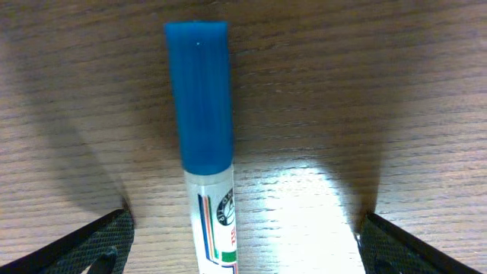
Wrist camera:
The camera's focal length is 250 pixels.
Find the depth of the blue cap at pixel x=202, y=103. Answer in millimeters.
The blue cap at pixel x=202, y=103 sits about 61 millimeters away.

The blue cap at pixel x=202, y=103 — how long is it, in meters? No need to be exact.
around 0.04 meters

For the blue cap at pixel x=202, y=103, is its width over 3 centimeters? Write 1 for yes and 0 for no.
0

